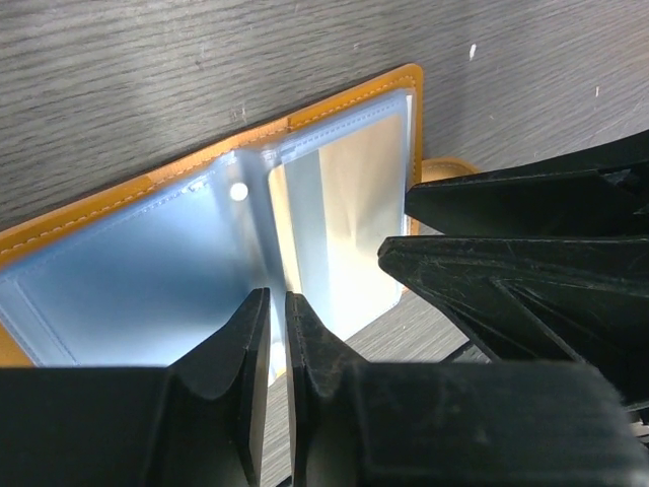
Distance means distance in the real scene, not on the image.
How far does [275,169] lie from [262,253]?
29mm

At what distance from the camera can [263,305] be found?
12.7 cm

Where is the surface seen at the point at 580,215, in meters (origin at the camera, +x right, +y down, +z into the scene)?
(0.083, -0.009, 0.151)

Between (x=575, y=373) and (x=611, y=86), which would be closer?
(x=575, y=373)

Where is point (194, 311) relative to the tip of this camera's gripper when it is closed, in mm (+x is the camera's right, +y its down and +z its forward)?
(-23, 2, -16)

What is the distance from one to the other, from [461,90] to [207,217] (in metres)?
0.119

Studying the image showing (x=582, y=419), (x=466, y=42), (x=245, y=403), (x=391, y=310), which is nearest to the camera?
(x=582, y=419)

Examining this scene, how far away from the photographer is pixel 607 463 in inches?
1.24

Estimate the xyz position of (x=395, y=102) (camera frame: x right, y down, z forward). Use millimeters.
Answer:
(24, -47, 150)

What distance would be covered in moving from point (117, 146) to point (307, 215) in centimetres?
6.1

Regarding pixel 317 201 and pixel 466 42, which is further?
pixel 466 42

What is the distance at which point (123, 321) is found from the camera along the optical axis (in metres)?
0.117

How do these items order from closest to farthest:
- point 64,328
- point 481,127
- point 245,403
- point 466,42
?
1. point 245,403
2. point 64,328
3. point 466,42
4. point 481,127

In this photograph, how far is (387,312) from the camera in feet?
0.725

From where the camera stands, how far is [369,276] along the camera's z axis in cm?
17.8

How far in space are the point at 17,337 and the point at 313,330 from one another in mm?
73

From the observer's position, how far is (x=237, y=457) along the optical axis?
0.069m

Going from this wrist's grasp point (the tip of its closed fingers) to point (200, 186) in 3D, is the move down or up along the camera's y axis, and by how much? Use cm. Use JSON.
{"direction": "up", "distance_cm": 3.5}

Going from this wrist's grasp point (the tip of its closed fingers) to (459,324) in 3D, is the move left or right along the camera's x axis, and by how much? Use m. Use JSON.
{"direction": "right", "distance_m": 0.064}

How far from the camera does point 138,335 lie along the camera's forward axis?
0.400 feet

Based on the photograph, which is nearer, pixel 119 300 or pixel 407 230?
pixel 119 300

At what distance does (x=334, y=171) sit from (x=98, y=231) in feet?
0.240

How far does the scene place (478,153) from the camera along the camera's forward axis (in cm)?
20.9

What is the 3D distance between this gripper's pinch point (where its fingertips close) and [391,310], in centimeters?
9.1

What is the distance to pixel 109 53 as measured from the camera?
9.4 centimetres

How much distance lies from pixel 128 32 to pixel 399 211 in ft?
0.370

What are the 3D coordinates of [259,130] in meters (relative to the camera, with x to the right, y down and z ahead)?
(-0.019, -0.033, 0.126)
